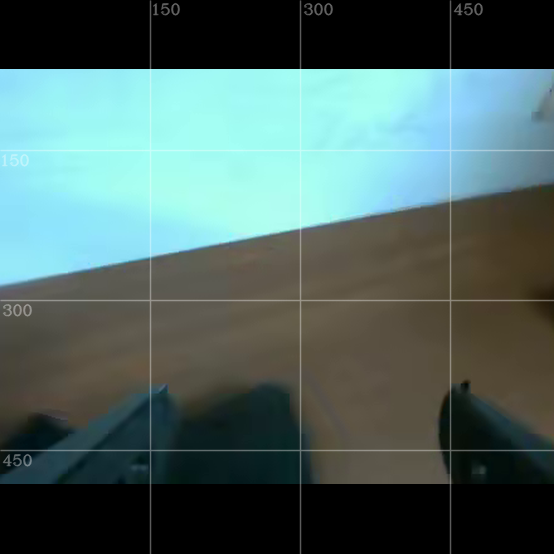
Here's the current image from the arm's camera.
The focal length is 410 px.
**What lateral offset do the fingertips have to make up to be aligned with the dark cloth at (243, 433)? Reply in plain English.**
0.054 m left to line up with the dark cloth at (243, 433).

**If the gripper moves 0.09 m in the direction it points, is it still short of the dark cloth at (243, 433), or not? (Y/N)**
Y

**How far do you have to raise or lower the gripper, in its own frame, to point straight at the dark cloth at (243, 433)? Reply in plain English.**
0.209 m down in the tool frame.

